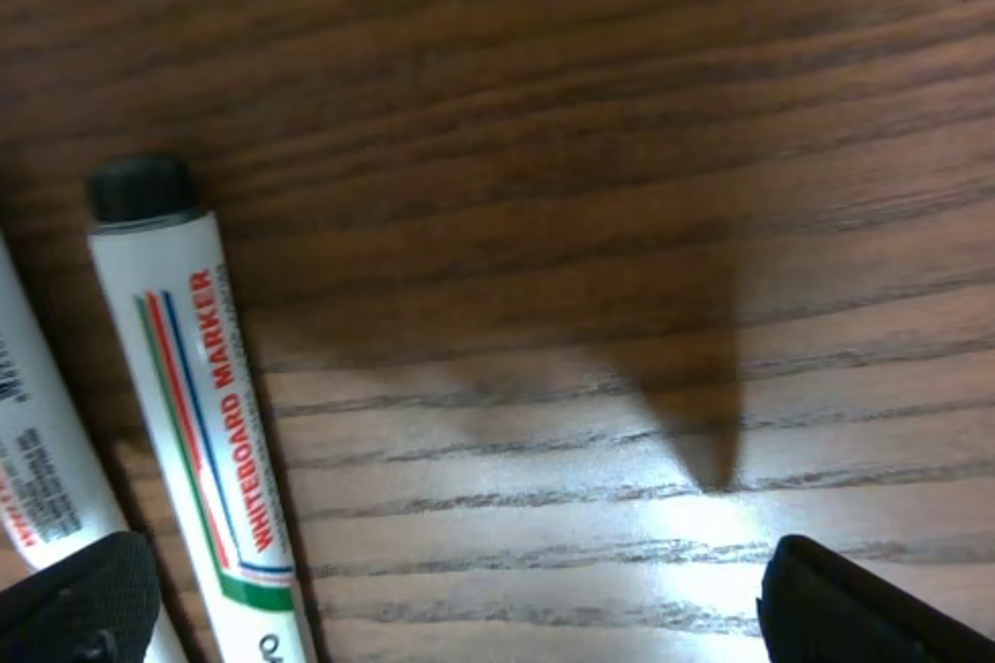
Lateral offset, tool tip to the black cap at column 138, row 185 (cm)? 3.9 centimeters left
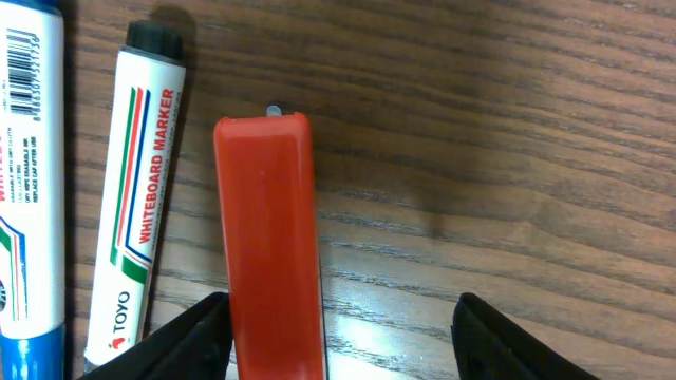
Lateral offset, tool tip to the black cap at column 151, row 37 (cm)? 4.7 centimeters left
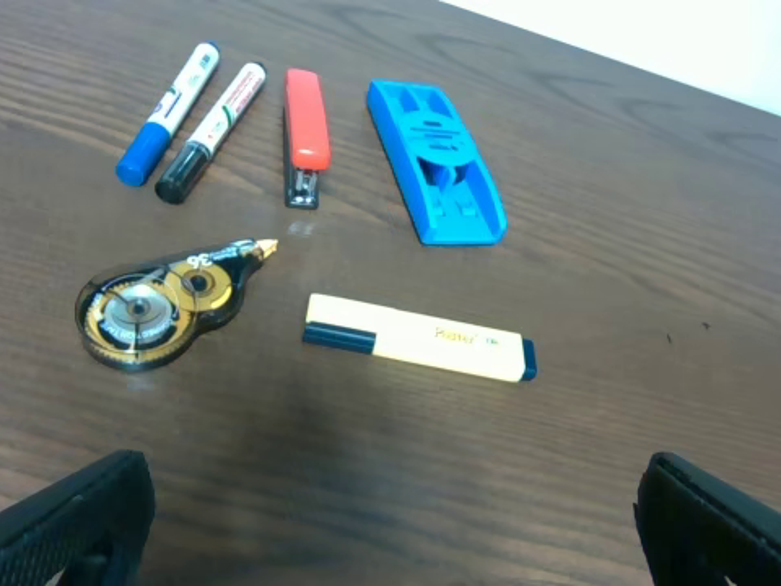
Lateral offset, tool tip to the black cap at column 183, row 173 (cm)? 10.9 centimeters left
